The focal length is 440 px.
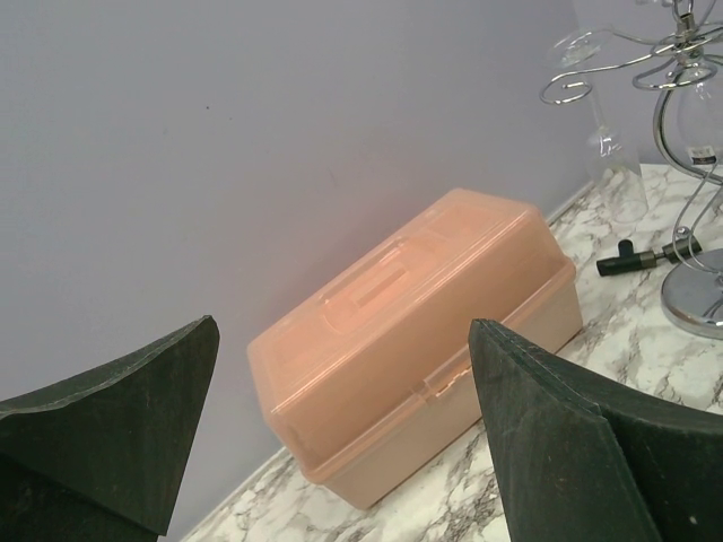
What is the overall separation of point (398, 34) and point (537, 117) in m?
0.31

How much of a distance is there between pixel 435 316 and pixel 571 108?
0.57 m

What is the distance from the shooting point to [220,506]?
72.4cm

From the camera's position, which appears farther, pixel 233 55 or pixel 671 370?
pixel 233 55

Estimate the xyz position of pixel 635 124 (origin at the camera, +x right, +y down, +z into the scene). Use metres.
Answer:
(0.514, -0.288, 0.831)

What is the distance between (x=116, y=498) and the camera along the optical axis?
8.7 centimetres

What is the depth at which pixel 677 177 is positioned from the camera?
29.80 inches

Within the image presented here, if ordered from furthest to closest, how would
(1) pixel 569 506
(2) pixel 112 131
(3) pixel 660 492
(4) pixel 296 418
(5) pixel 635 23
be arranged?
(5) pixel 635 23 → (2) pixel 112 131 → (4) pixel 296 418 → (1) pixel 569 506 → (3) pixel 660 492

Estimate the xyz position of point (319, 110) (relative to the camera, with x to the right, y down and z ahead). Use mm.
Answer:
(-65, -238, 633)

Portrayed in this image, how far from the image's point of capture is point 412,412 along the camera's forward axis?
1.704ft

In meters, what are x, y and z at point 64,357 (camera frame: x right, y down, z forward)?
(-0.398, 0.108, 0.581)

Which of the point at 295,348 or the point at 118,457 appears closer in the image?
the point at 118,457

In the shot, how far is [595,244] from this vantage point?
0.74 meters

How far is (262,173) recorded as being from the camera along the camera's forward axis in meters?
0.62

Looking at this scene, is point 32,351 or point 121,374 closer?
point 121,374

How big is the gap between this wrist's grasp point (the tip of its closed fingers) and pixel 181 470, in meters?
0.06

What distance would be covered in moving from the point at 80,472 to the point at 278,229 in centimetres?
59.2

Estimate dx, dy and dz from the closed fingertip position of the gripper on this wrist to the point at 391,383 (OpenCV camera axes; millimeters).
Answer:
(37, 105, 363)

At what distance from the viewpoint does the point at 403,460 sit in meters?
0.56

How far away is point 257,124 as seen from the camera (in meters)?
0.60

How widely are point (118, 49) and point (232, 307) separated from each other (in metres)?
0.36

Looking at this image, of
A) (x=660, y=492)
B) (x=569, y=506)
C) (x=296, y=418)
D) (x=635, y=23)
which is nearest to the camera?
(x=660, y=492)

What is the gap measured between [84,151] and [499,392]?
58.7 centimetres

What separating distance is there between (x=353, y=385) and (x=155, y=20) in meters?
0.49

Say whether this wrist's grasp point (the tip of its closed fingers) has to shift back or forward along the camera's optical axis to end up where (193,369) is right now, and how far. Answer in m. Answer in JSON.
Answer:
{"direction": "back", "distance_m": 0.022}

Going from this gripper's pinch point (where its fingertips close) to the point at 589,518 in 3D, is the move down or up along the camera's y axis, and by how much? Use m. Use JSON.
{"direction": "down", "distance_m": 0.023}

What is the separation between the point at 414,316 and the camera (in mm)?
503
